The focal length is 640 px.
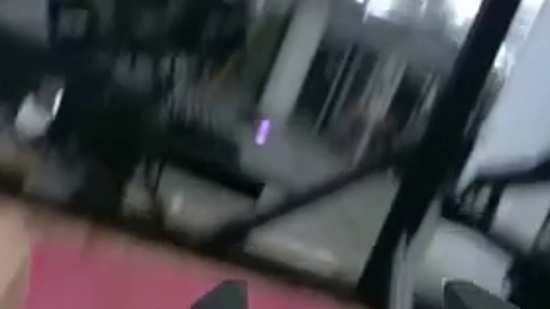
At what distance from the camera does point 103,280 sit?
0.497 metres

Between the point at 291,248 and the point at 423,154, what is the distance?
203mm

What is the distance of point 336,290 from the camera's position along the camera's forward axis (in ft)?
2.262

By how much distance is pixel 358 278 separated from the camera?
74.8cm

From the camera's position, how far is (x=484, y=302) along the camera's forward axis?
9.3 centimetres

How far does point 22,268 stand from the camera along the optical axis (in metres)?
0.472

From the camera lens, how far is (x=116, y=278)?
19.96 inches

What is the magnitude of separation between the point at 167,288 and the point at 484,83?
1.504ft

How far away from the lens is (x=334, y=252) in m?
0.790

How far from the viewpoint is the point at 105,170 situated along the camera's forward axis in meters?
0.727

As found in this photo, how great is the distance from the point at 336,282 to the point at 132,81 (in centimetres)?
31.4

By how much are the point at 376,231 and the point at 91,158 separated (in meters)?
0.364

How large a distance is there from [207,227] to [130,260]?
152 millimetres

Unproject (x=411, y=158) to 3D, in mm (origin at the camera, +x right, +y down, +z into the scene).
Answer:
(171, 6, 794)

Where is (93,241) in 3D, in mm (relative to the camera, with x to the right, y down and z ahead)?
(-161, 77, 563)

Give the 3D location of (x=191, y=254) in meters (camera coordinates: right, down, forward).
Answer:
(-0.080, 0.097, 0.613)

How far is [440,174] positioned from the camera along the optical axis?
0.783 meters
